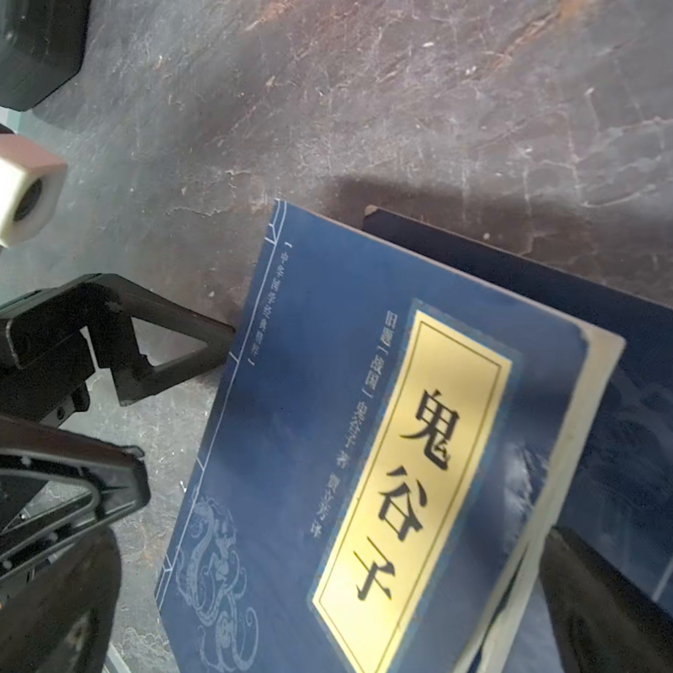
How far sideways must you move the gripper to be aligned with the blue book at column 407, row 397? 0.8 inches right
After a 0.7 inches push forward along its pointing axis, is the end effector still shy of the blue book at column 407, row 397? yes
